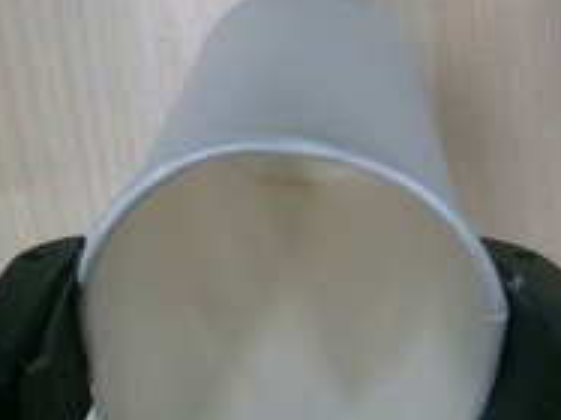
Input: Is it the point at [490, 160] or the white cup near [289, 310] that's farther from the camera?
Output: The point at [490, 160]
